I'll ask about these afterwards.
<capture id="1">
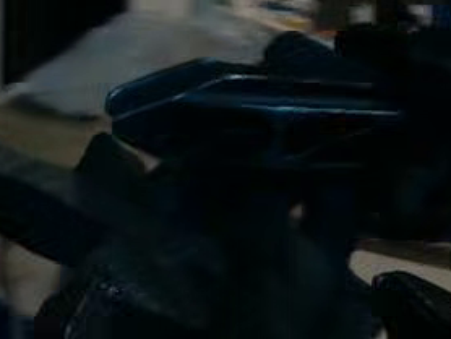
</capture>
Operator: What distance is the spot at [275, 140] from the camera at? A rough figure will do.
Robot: 141 millimeters
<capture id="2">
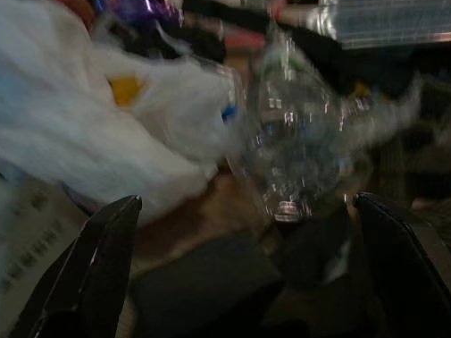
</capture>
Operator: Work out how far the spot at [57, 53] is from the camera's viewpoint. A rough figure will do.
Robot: 192 millimeters
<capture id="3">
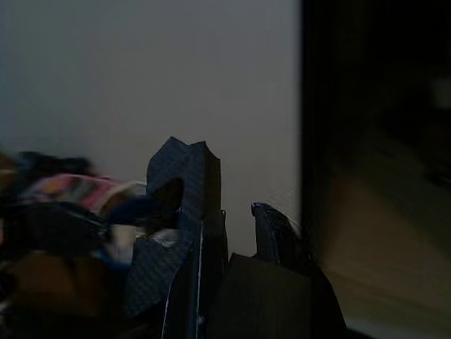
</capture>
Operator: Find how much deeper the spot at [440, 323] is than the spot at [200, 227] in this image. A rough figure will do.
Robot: 751 millimeters
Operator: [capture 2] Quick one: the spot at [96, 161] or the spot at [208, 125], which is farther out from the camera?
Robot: the spot at [208, 125]
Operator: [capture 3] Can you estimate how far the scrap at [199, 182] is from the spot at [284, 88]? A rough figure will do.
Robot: 604 millimeters
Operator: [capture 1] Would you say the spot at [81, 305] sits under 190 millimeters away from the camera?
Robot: yes
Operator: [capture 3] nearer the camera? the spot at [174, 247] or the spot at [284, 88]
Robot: the spot at [174, 247]
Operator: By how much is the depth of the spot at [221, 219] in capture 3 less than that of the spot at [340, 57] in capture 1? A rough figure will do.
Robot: 64 millimeters
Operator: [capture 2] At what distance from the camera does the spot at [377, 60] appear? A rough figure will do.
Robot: 281 millimeters
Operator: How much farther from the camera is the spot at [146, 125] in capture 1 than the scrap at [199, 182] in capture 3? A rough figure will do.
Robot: 28 millimeters
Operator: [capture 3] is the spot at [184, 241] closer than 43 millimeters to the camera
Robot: no
